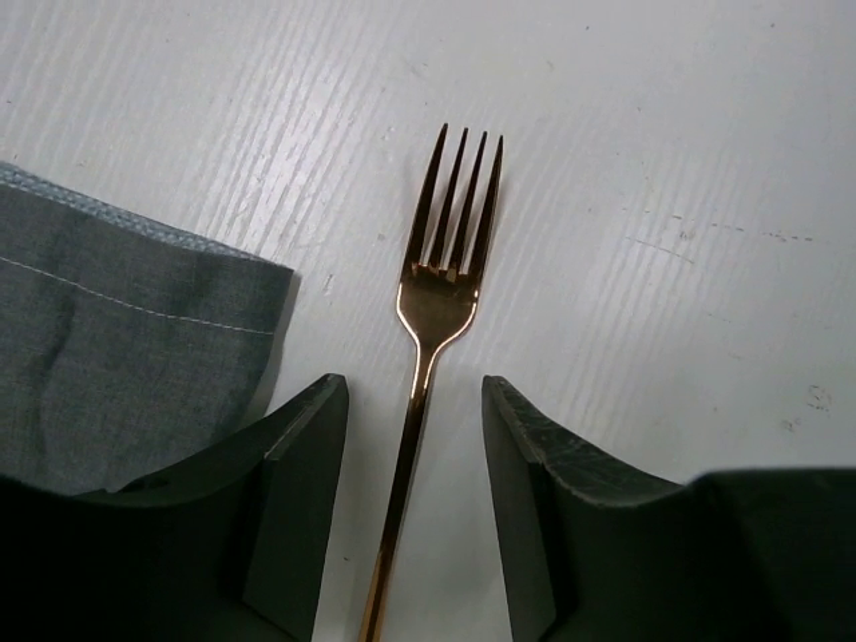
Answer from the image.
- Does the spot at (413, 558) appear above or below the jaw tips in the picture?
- below
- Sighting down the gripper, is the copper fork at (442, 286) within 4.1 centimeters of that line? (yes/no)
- yes
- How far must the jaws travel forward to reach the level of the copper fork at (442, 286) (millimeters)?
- approximately 24 millimeters
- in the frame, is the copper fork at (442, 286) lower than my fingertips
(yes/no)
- no
